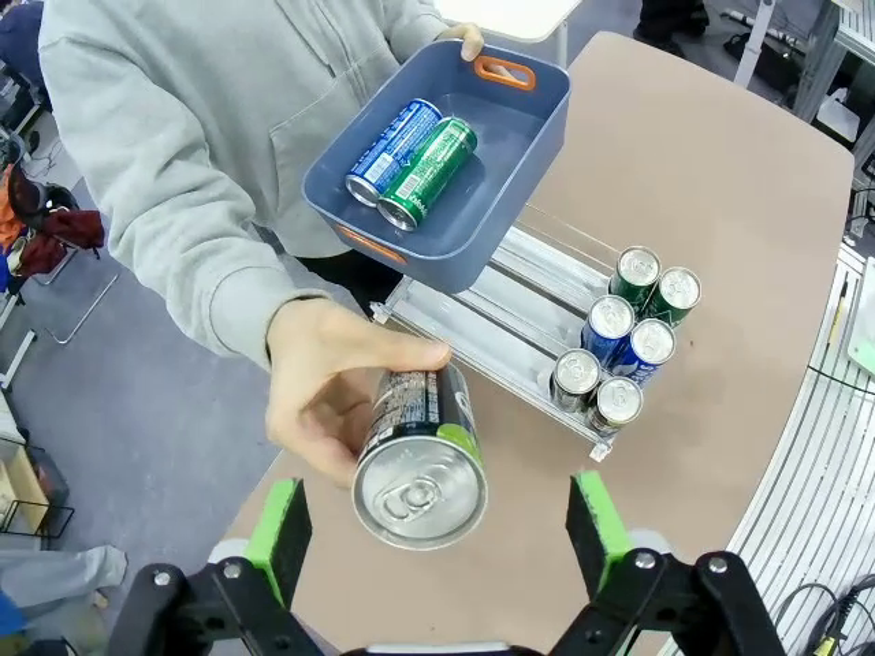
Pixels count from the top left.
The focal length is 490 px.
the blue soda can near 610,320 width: 4.7 cm
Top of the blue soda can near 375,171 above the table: 25.7 cm
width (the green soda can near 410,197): 4.4 cm
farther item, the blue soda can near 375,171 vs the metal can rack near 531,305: the metal can rack
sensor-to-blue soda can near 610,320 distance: 52.0 cm
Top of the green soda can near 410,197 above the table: 25.3 cm
